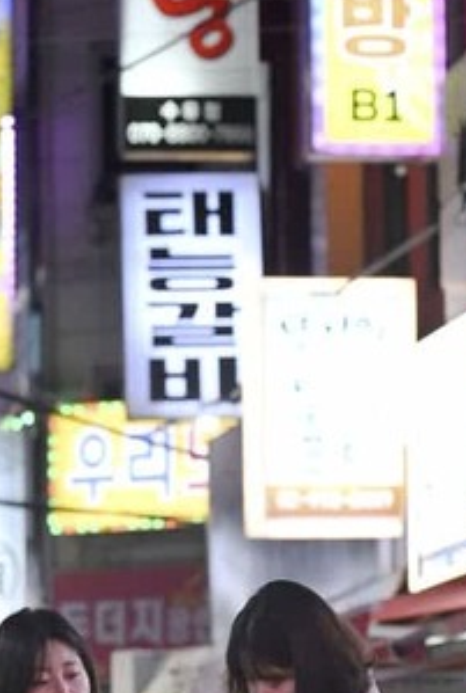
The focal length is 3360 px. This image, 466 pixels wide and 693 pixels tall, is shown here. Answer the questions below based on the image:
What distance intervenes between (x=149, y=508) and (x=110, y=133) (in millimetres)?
10015

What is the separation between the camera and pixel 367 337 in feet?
80.3

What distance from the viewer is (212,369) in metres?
26.4

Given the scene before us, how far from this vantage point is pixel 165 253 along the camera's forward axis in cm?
2688

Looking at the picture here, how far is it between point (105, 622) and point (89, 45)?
796 centimetres

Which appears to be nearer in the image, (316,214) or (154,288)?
(154,288)

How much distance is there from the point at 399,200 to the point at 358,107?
8709mm

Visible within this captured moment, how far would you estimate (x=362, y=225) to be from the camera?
106ft

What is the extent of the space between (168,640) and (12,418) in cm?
668

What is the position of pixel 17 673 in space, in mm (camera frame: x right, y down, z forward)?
(-494, 749, 7679)

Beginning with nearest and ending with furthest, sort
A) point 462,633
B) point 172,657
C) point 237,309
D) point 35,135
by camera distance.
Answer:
point 462,633
point 237,309
point 172,657
point 35,135

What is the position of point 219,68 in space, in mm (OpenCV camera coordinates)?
(-109, -2178, 26407)

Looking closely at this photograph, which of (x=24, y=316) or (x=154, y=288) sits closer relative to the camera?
(x=154, y=288)

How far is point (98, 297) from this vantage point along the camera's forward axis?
4682 centimetres

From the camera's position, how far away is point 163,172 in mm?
27104

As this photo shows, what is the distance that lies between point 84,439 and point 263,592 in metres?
31.1

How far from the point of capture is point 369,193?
1253 inches

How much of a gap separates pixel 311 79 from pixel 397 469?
388 centimetres

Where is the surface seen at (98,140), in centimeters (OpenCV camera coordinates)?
(-185, -284, 4637)

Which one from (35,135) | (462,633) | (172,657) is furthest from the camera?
(35,135)

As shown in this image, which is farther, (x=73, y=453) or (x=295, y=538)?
(x=73, y=453)

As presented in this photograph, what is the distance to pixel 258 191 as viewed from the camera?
26636 millimetres

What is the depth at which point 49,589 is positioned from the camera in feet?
147
